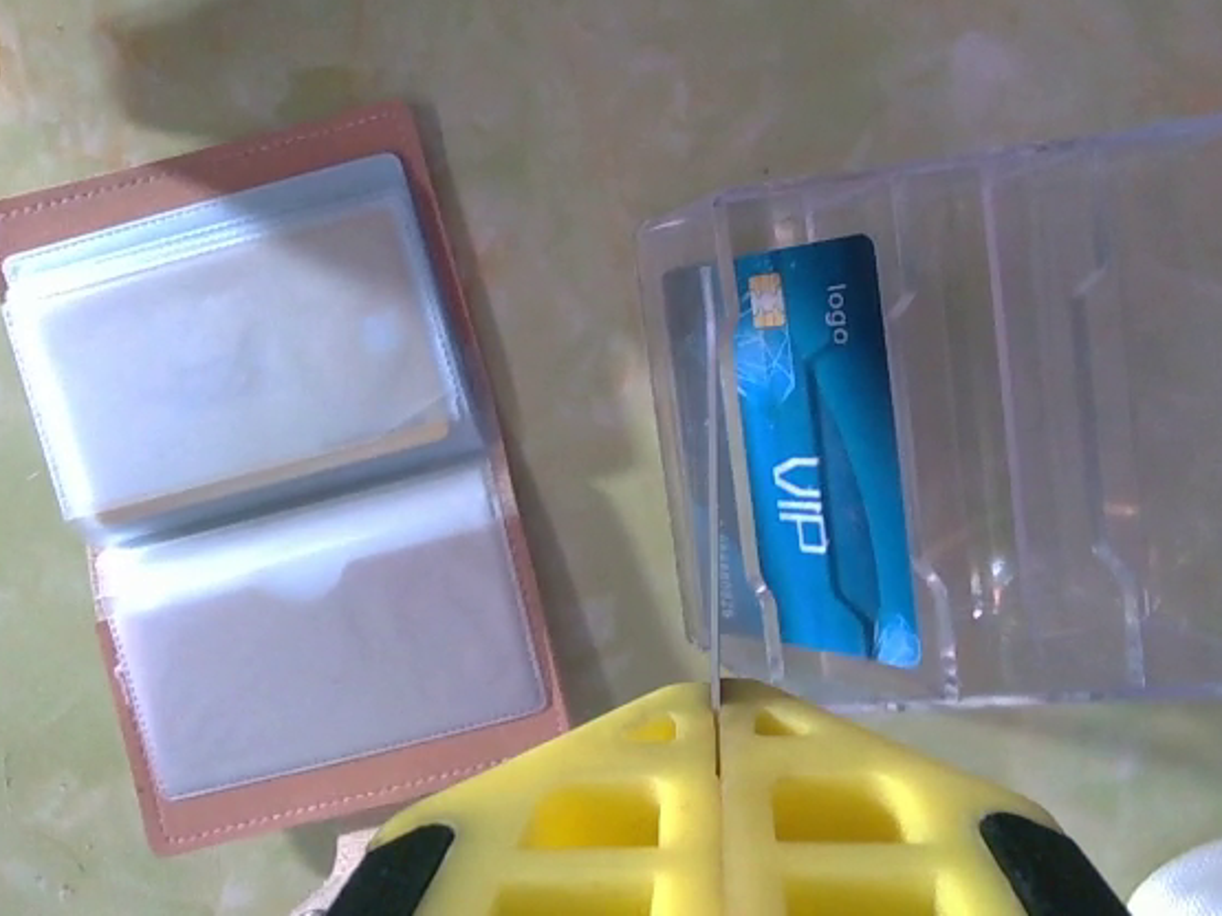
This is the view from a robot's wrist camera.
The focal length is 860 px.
The maximum extent of the blue VIP credit card is roughly 0.09 m.
